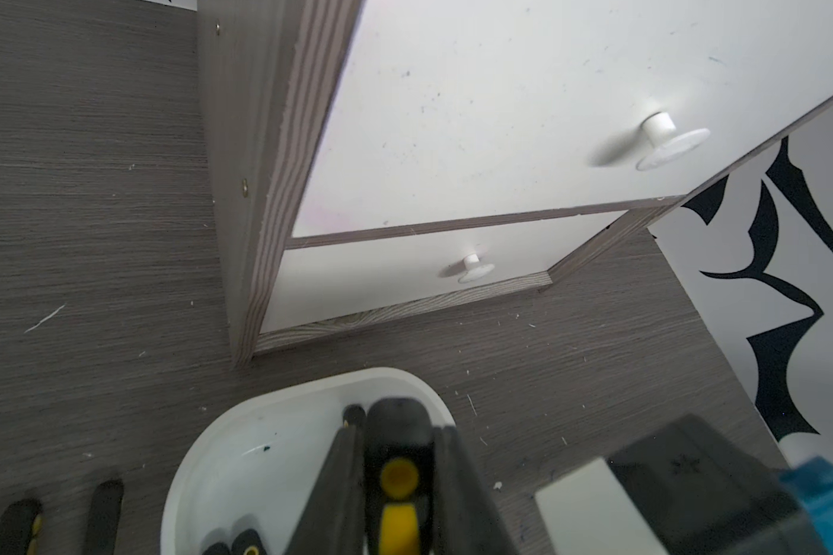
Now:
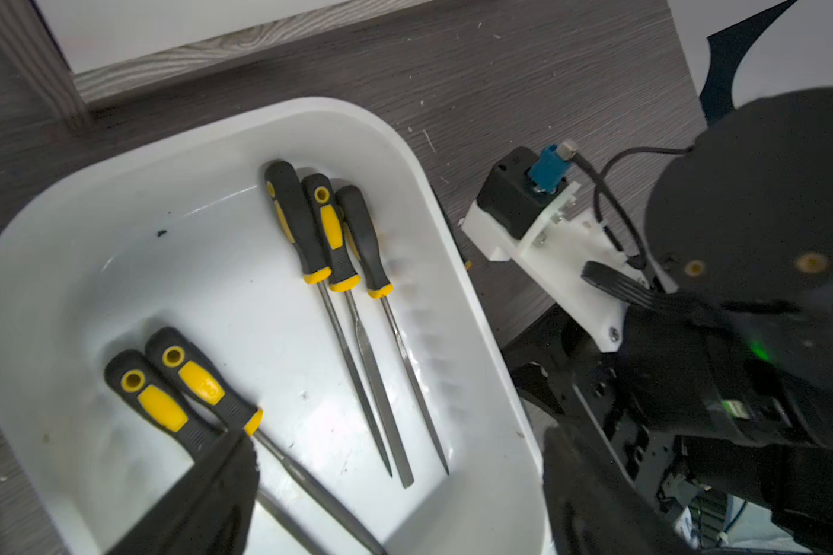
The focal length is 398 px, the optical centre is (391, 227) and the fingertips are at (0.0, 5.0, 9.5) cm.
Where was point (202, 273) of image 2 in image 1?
[281, 484]
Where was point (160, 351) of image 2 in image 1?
[243, 549]
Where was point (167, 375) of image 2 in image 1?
out of view
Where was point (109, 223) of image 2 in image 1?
[241, 435]
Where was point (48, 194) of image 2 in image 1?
[219, 419]
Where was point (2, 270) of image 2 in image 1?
[182, 475]
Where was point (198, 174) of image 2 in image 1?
[304, 410]
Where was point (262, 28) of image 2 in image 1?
[361, 314]
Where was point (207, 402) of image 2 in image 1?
out of view
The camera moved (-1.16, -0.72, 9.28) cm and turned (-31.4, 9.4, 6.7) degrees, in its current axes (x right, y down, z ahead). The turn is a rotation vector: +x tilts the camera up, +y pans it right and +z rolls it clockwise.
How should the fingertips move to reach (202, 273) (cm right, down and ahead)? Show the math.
Match in image 1: (281, 484)
Lens distortion: small, but non-square pixels can throw off triangulation
Estimated depth ≈ 19.0 cm
Right of the camera = (x - centre x) × depth / focal length = (202 - 391) × 19.0 / 398 = -9.0 cm
Down from the camera = (y - centre y) × depth / focal length = (273 - 227) × 19.0 / 398 = 2.2 cm
From the fingertips = (right, down, depth) - fingertips = (-9.0, 2.2, 19.0) - (0.0, 5.0, 9.5) = (-9.0, -2.8, 9.5) cm
If I closed now, would that point be between the fingertips? no
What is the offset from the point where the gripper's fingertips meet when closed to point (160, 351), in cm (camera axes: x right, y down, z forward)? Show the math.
Match in image 1: (243, 549)
Lens distortion: small, but non-square pixels can throw off triangulation
Estimated depth ≈ 16.8 cm
Right of the camera ≈ -9.8 cm
Down from the camera ≈ 4.9 cm
From the fingertips = (right, down, depth) - fingertips = (-9.8, 4.9, 16.8) - (0.0, 5.0, 9.5) = (-9.8, -0.1, 7.3) cm
If I closed now, would that point be between the fingertips? no
